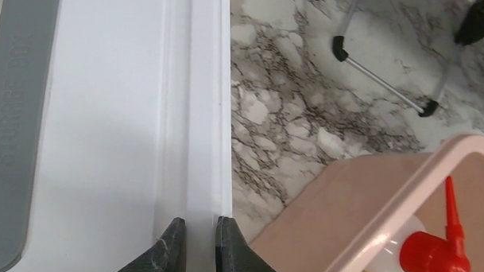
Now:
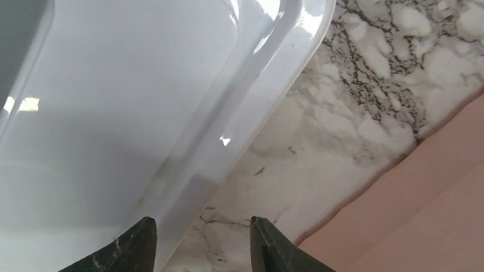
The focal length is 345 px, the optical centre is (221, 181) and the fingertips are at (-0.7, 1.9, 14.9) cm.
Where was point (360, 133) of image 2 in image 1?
[249, 200]
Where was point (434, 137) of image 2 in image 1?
[293, 203]
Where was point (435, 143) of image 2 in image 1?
[292, 206]
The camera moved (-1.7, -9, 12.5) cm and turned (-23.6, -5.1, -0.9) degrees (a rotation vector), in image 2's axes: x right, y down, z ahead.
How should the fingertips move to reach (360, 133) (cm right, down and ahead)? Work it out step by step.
Match in image 1: (249, 200)
Lens distortion: small
With the camera's turn undone = (249, 200) rotated by (23.6, 5.1, 0.9) degrees = (284, 52)
Disparity in y = 52 - 133 = -81 px
Pixels from centre = 52 - 181 = -129 px
Depth = (focal length · move down - pixels from centre · move ahead) / disparity = (345 · (-9) - (-129) · 12.5) / (-81) = (-3105 - (-1612.5)) / (-81) = -1492.5 / (-81) = 18.4 cm
Right of the camera = (x - centre x) · depth / focal length = (360 - 221) · 18.4 / 345 = 7.4 cm
Down from the camera = (y - centre y) · depth / focal length = (133 - 181) · 18.4 / 345 = -2.6 cm
Offset = (right, down, depth) - fingertips = (7.4, -2.6, 18.4) - (-0.7, 1.9, 14.9) = (8.1, -4.5, 3.5) cm
Is that point where the fingertips would close? no
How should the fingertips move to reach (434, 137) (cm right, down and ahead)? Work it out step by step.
Match in image 1: (293, 203)
Lens distortion: small
With the camera's turn undone = (293, 203) rotated by (23.6, 5.1, 0.9) degrees = (333, 56)
Disparity in x = 333 - 434 = -101 px
Pixels from centre = 333 - 221 = 112 px
Depth = (focal length · move right - pixels from centre · move ahead) / disparity = (345 · (-1.7) - 112 · 12.5) / (-101) = (-586.5 - 1400) / (-101) = -1986.5 / (-101) = 19.7 cm
Right of the camera = (x - centre x) · depth / focal length = (434 - 221) · 19.7 / 345 = 12.2 cm
Down from the camera = (y - centre y) · depth / focal length = (137 - 181) · 19.7 / 345 = -2.5 cm
Offset = (right, down, depth) - fingertips = (12.2, -2.5, 19.7) - (-0.7, 1.9, 14.9) = (12.9, -4.4, 4.8) cm
Is that point where the fingertips would close? no
